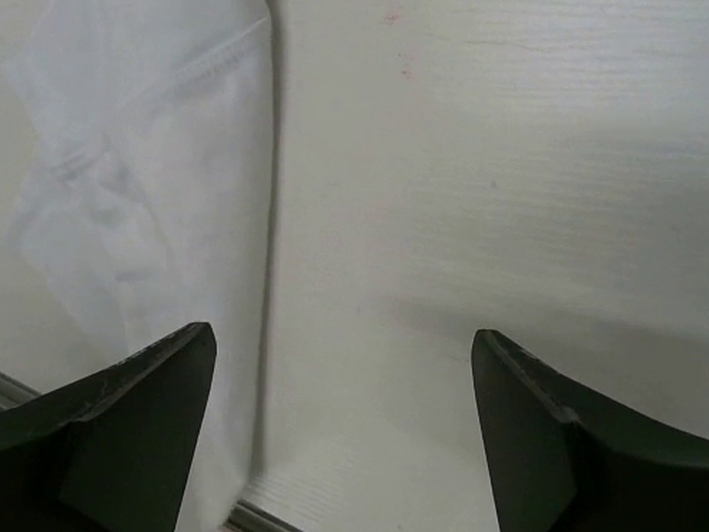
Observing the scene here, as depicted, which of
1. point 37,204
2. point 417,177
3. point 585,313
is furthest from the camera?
point 37,204

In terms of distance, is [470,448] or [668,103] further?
[470,448]

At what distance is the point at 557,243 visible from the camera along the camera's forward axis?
0.211 m

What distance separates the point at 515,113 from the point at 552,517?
0.155 m

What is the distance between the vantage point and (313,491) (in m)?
0.335

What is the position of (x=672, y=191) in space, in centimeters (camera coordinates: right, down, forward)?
(10.7, -2.5, 18.5)

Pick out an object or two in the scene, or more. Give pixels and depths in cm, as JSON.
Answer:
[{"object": "clothing", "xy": [153, 171], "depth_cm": 32.6}]

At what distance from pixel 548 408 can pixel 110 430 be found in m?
0.072

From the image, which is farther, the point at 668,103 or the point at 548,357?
the point at 548,357

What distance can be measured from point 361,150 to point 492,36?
0.072 m

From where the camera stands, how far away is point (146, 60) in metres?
0.303

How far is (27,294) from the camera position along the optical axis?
0.456 m

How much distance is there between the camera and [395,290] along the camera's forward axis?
10.17 inches

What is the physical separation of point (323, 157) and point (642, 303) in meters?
0.147

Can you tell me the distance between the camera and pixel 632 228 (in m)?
0.196

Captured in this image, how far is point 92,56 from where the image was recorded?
326 millimetres

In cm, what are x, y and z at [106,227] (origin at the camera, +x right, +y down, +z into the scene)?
(-16.3, -2.5, 36.9)

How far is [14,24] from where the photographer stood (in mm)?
357
